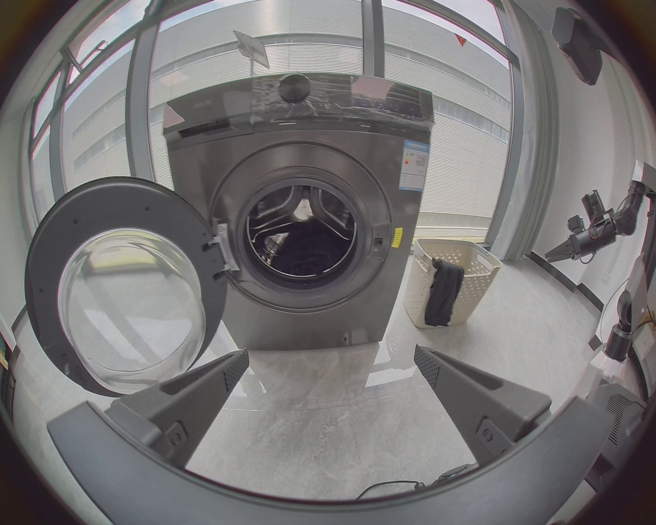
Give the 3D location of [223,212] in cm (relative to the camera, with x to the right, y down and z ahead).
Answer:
(-23.9, -11.3, 36.4)

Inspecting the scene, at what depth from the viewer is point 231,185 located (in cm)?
33.5

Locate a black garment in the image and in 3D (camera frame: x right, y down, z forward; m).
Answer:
(443, 290), at (0.404, 0.100, 0.550)

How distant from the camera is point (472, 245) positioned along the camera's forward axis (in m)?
0.752

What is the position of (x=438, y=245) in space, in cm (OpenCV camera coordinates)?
(53.6, -7.9, 77.5)

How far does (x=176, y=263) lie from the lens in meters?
0.285

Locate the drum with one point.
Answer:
(300,245)

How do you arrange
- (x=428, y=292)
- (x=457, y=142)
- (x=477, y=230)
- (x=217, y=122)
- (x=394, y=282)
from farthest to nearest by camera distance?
(x=477, y=230)
(x=457, y=142)
(x=428, y=292)
(x=394, y=282)
(x=217, y=122)

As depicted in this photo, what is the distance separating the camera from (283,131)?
0.285 meters

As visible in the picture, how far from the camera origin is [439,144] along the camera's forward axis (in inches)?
39.28

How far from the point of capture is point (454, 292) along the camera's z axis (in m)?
0.549

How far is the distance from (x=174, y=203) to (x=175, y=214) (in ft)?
0.067

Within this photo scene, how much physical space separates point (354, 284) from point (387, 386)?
40.2cm

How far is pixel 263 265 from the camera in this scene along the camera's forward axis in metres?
0.513

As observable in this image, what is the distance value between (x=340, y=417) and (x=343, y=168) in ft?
2.277

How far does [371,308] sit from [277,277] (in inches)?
12.42

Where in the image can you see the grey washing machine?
(300, 205)

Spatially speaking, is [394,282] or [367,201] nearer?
[367,201]

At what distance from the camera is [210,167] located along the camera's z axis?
30.1 cm

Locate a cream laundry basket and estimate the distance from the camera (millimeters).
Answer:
(479,263), 710 millimeters

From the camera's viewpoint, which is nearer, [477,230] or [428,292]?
[428,292]
